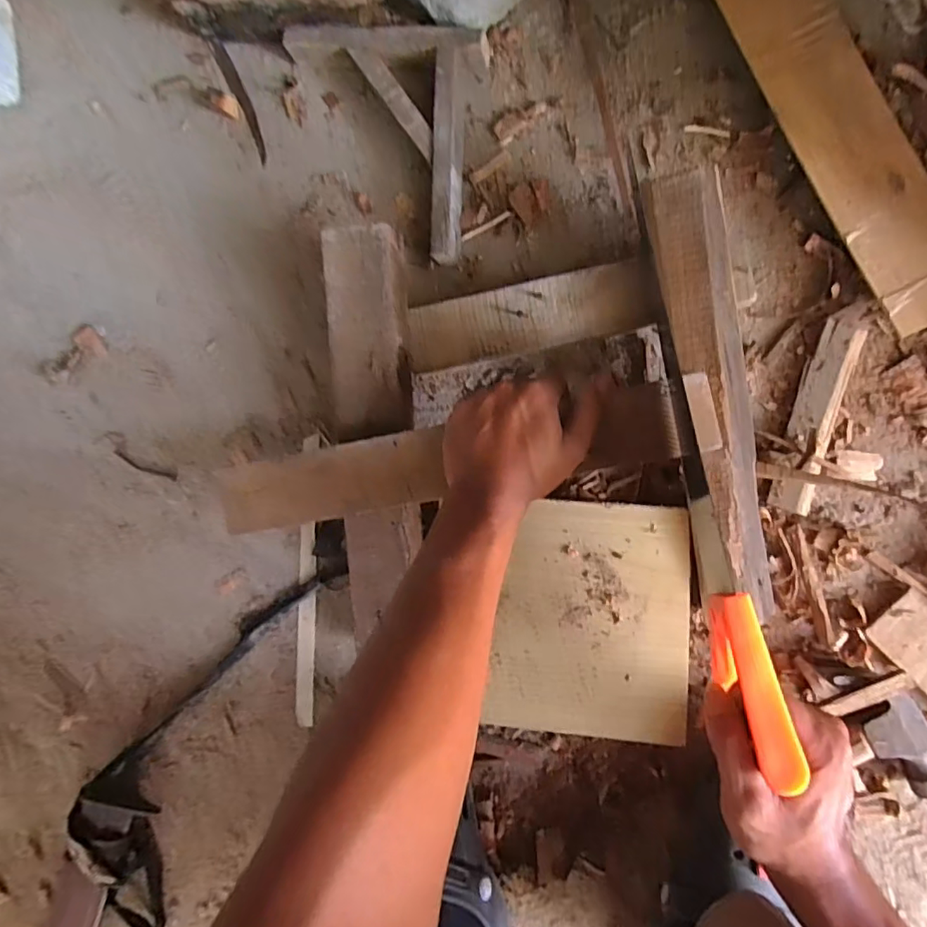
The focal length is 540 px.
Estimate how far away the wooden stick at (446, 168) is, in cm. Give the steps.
Edges: (448, 44), (446, 265)
True size ≈ 21.2 cm
Apparent size = √((448 − 446)² + (265 − 44)²) = 221 px
Distance from the camera = focal length × true size / apparent size = 540 × 21.2 / 221 = 51.8 cm
